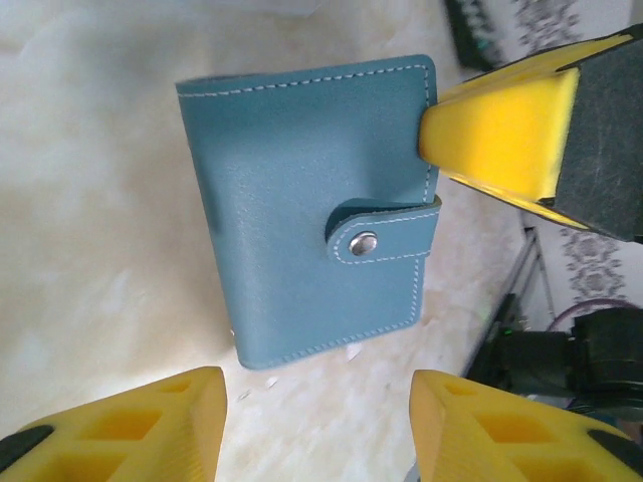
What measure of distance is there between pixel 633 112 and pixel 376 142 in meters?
0.067

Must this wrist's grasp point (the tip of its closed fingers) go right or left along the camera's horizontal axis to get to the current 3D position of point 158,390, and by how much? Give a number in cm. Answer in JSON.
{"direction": "left", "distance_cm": 3.2}

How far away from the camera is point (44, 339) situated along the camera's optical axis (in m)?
0.113

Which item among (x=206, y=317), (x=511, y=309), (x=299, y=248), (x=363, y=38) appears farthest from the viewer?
(x=511, y=309)

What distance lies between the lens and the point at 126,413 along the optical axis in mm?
72

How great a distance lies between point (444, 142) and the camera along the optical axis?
113mm

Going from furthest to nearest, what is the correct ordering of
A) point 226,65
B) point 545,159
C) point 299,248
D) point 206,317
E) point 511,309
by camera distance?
point 511,309
point 226,65
point 206,317
point 299,248
point 545,159

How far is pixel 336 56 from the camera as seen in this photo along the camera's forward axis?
0.822ft

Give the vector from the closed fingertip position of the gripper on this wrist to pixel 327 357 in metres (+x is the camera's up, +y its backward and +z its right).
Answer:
(-0.025, -0.112, 0.006)

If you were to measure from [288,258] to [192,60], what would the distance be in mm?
101

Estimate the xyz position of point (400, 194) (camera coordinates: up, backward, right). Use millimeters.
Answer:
(16, -124, 27)

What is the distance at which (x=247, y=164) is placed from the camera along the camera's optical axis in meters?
0.106

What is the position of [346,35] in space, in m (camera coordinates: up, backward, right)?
(0.140, -0.263, 0.021)

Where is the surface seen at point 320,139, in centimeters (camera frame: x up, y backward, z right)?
(2.9, -10.9, 0.2)

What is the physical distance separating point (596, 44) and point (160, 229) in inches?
5.94

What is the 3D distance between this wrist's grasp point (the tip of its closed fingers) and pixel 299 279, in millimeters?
41

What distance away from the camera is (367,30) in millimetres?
286

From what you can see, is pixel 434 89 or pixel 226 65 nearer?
pixel 434 89

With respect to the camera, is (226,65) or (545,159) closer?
(545,159)

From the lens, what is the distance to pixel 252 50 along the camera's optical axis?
0.193m

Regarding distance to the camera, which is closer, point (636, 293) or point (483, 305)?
point (483, 305)

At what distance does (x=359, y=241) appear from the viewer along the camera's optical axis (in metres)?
0.121

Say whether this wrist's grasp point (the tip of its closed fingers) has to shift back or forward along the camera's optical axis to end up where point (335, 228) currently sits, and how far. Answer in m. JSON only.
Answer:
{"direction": "forward", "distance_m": 0.026}

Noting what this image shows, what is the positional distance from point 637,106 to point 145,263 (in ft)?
0.506

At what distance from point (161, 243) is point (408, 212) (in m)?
0.088

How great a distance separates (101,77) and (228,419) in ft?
0.440

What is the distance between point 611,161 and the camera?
0.105 meters
